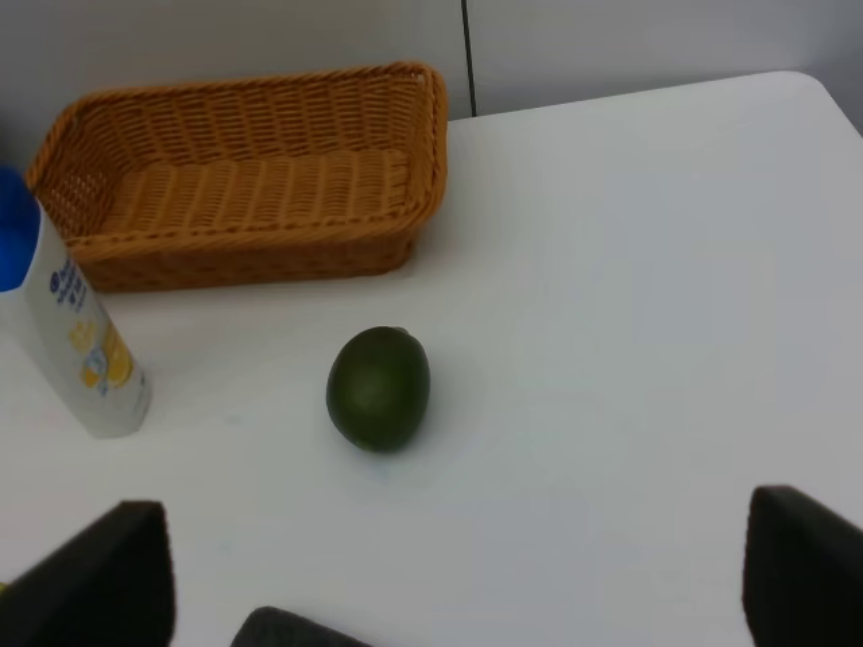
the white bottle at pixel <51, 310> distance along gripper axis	0.28 m
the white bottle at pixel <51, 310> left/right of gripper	left
